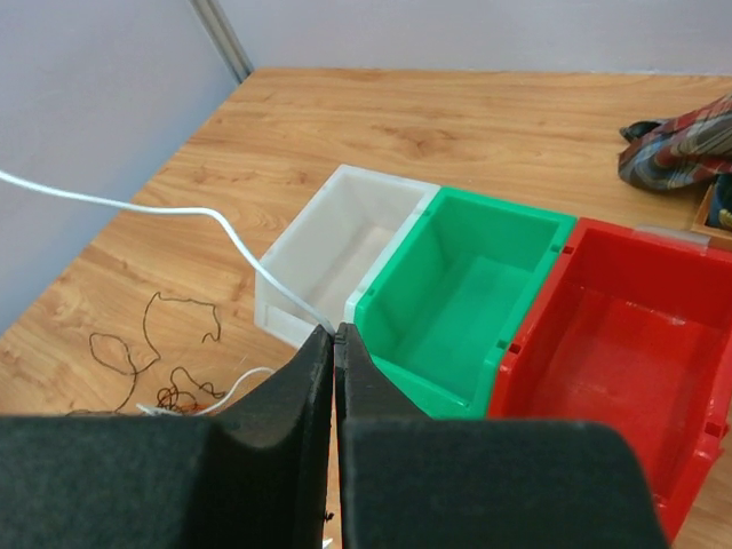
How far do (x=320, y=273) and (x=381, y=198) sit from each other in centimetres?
10.2

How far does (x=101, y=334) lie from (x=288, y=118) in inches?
16.07

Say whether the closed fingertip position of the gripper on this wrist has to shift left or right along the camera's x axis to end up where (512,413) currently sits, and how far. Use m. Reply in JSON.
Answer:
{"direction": "right", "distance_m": 0.112}

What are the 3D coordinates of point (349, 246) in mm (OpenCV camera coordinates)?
(-18, -31, 541)

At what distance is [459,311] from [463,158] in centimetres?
21.3

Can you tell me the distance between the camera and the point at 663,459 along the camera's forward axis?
329 mm

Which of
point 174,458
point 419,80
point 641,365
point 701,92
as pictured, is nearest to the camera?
point 174,458

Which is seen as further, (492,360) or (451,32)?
(451,32)

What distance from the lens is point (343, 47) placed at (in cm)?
76.1

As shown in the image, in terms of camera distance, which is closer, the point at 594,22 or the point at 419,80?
the point at 594,22

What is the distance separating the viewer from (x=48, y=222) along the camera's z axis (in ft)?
2.332

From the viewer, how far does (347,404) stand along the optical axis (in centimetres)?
8.6

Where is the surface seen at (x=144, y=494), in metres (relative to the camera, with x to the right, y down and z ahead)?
(-0.014, 0.014, 0.031)

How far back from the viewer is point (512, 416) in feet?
1.153

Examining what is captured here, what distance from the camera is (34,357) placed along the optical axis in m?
0.606

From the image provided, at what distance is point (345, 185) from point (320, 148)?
0.641 feet

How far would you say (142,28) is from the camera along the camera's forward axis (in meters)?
0.753

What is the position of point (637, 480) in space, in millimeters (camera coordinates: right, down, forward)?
(18, 14, 32)

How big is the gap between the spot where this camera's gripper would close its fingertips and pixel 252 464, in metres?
0.105

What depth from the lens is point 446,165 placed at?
57.7cm

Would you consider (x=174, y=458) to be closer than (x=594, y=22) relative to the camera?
Yes

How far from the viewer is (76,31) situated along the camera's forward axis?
68.0cm

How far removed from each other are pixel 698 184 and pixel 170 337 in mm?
556

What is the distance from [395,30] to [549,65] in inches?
8.59

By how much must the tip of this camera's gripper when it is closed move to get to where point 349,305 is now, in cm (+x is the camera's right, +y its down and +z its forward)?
(-0.5, 0.7, 24.7)

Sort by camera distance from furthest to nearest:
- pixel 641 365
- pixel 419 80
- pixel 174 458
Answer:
pixel 419 80
pixel 641 365
pixel 174 458

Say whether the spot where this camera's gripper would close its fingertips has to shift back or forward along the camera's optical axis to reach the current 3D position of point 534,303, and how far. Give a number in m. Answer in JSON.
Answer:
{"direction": "forward", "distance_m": 0.194}
